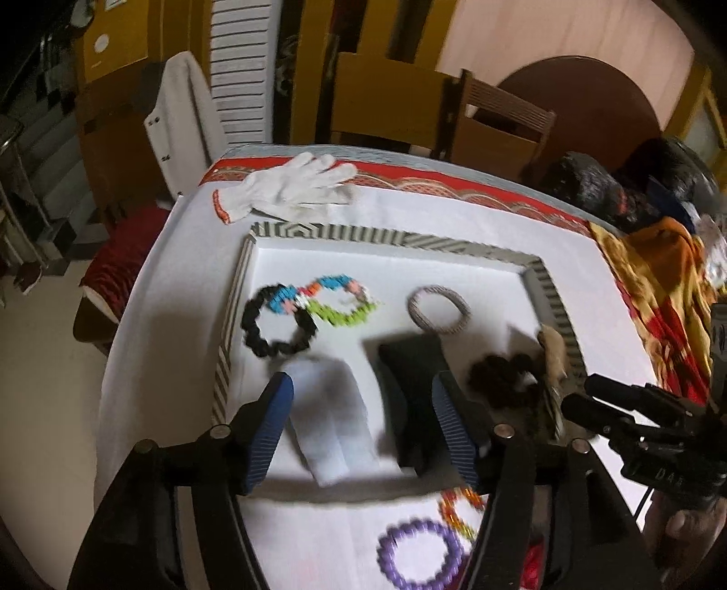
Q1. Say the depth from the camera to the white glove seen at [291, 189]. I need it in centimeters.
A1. Depth: 32 cm.

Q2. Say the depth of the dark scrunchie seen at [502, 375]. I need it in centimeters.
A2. Depth: 22 cm.

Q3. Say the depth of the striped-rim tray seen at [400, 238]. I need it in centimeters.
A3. Depth: 27 cm.

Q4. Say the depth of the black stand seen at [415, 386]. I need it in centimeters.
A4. Depth: 19 cm.

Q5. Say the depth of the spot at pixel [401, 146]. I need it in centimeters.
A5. Depth: 85 cm.

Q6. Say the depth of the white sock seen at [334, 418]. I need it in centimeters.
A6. Depth: 16 cm.

